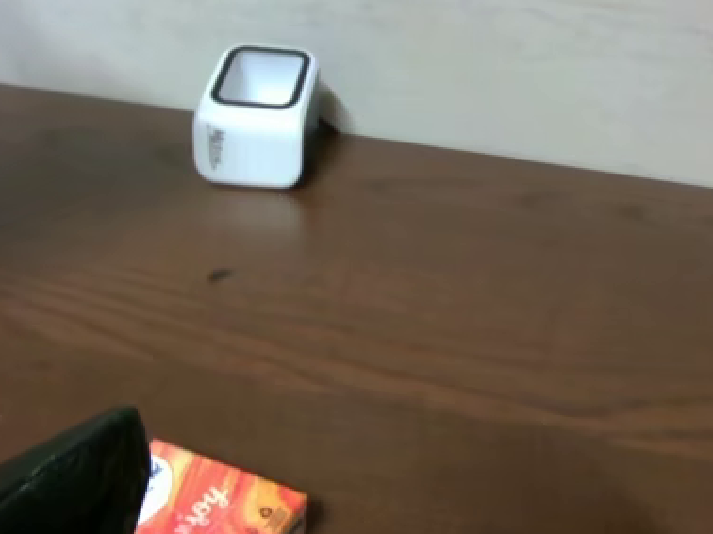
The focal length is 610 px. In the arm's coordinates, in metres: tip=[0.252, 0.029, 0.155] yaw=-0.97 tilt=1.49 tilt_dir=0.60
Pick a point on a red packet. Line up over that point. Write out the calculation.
Red packet: pixel (221, 516)
Spot straight below the gripper: below the picture
Error right in the picture: about -0.076 m
Error up in the picture: about 0.078 m
Picture right, in the arm's axes = (cos(yaw), sin(yaw)) = (cos(-0.97), sin(-0.97)) = (0.565, -0.825)
Picture up, in the arm's axes = (-sin(yaw), cos(yaw)) = (0.825, 0.565)
Move = error right * picture right + error up * picture up = -0.076 * (0.565, -0.825) + 0.078 * (0.825, 0.565) = (0.021, 0.107) m
Target = tip + move = (0.252, 0.029) + (0.021, 0.107) = (0.273, 0.136) m
Length of the move = sqrt(0.021^2 + 0.107^2) = 0.109 m
Lined up before moving (within 0.02 m)? 0.109 >= 0.02, so no
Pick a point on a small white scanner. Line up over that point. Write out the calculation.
Small white scanner: pixel (259, 108)
Spot straight below the gripper: below the picture
Error right in the picture: about -0.151 m
Error up in the picture: about 0.406 m
Picture right, in the arm's axes = (cos(yaw), sin(yaw)) = (cos(-0.97), sin(-0.97)) = (0.565, -0.825)
Picture up, in the arm's axes = (-sin(yaw), cos(yaw)) = (0.825, 0.565)
Move = error right * picture right + error up * picture up = -0.151 * (0.565, -0.825) + 0.406 * (0.825, 0.565) = (0.250, 0.354) m
Target = tip + move = (0.252, 0.029) + (0.250, 0.354) = (0.502, 0.383) m
Length of the move = sqrt(0.250^2 + 0.354^2) = 0.433 m
Lined up before moving (within 0.02 m)? 0.433 >= 0.02, so no
